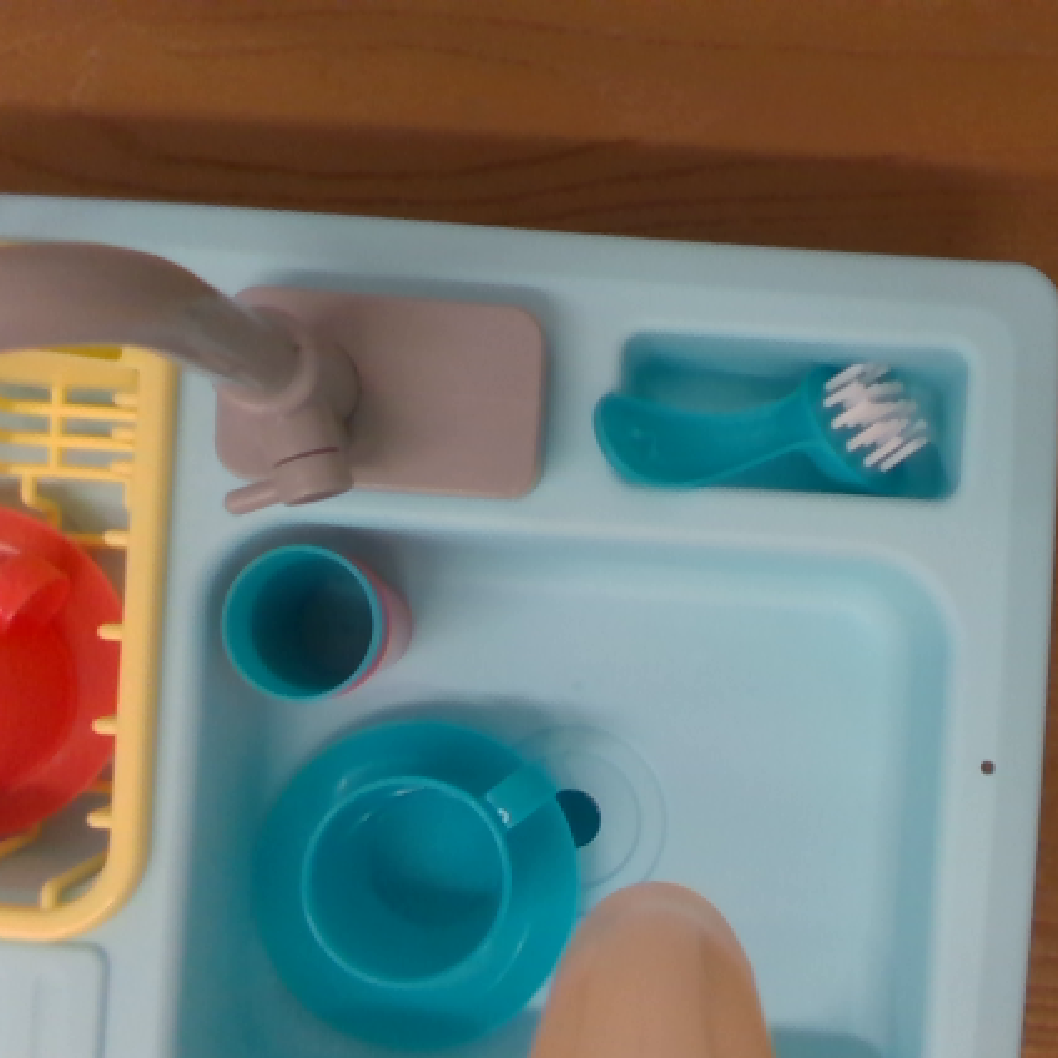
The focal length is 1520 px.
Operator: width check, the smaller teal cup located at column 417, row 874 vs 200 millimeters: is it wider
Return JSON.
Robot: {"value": false}
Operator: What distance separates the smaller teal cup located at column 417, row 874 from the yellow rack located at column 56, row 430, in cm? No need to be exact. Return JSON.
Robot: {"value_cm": 17}
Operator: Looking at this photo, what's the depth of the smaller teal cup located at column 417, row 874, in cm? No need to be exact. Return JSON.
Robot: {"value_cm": 46}
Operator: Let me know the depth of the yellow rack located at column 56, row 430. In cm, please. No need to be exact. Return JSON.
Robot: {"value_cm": 45}
